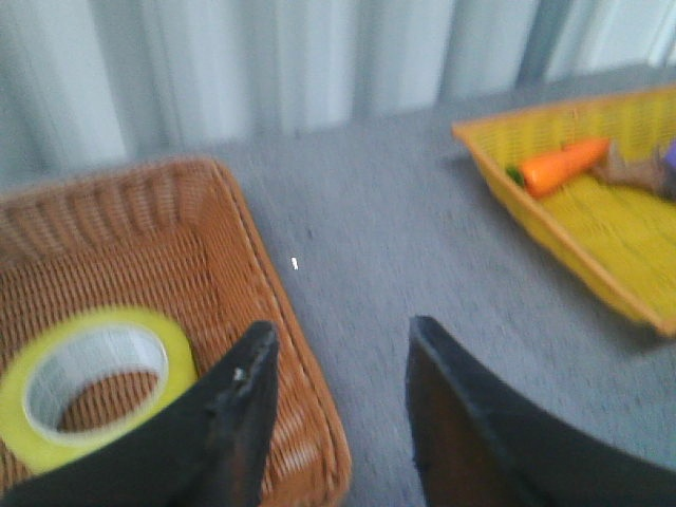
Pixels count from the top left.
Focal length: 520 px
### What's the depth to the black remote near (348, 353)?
Not visible.

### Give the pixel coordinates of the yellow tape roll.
(90, 381)

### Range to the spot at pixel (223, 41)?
557 mm.

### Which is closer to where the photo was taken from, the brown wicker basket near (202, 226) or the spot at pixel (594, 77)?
The brown wicker basket near (202, 226).

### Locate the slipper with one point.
Not found.

